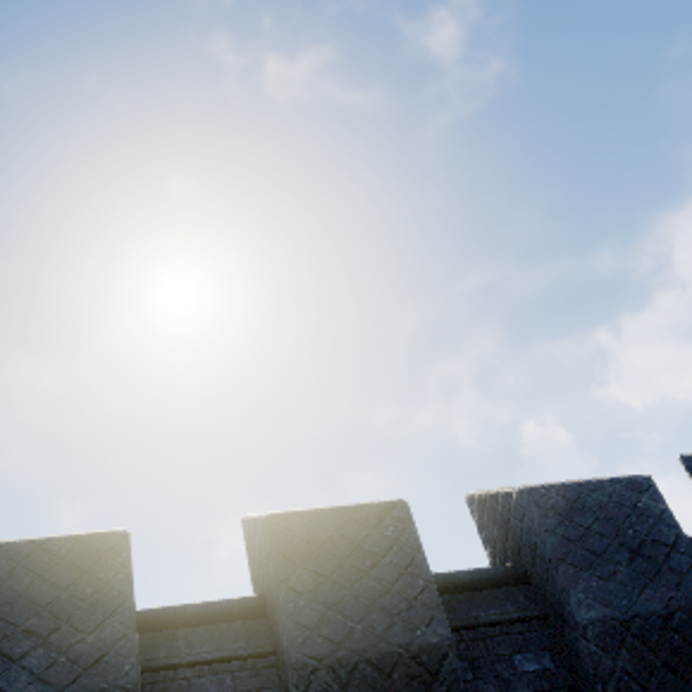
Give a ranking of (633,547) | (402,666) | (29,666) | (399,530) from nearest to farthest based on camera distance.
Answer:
(29,666)
(402,666)
(399,530)
(633,547)

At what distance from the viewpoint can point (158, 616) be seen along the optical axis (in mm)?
7021

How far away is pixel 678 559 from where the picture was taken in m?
7.96

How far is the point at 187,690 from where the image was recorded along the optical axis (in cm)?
676

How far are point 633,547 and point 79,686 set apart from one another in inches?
195

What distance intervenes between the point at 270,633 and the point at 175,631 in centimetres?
83

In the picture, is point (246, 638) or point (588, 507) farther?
point (588, 507)

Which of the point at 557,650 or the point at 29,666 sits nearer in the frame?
the point at 29,666

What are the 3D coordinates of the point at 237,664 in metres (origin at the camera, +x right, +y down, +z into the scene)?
(-1.01, 2.63, 6.97)

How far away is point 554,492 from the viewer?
8064 mm

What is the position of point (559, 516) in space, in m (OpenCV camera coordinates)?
(1.84, 1.48, 7.93)

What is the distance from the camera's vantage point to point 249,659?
7.02 m

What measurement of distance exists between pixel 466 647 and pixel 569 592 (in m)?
1.00

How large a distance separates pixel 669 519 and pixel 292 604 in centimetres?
369

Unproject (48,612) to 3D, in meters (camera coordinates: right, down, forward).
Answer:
(-2.45, 2.12, 6.30)

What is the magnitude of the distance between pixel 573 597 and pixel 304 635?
7.84 ft

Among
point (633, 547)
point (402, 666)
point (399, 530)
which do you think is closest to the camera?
point (402, 666)

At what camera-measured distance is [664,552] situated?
26.1 feet

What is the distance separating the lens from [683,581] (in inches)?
309

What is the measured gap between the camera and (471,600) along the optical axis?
7.83 metres

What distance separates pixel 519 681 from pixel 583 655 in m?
0.58

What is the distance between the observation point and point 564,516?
26.1 ft

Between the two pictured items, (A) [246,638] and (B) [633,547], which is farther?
(B) [633,547]
